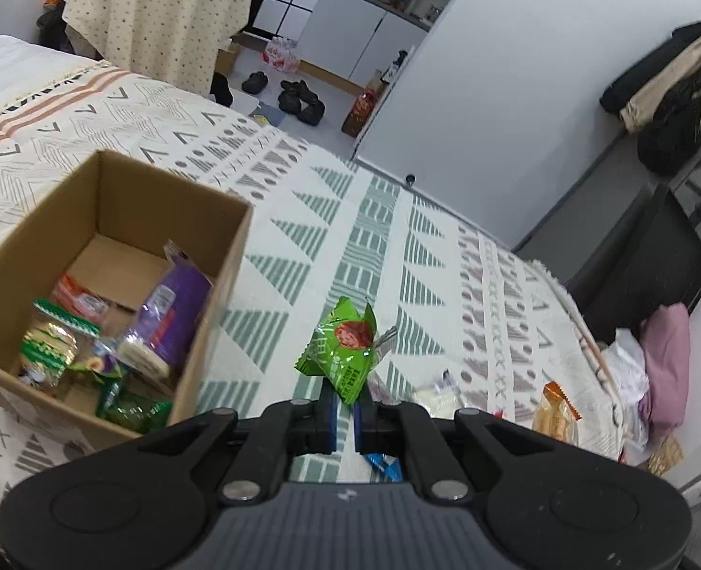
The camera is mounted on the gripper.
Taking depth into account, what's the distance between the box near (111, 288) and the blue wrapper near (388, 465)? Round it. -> 27 cm
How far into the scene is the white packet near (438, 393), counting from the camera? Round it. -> 32 cm
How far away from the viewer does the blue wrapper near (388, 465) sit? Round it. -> 26 cm
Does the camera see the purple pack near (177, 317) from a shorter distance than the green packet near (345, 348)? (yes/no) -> no
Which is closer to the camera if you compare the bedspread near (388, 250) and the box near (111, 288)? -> the box
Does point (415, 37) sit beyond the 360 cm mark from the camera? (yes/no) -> no
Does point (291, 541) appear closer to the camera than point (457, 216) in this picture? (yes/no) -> yes
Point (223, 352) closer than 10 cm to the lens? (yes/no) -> no
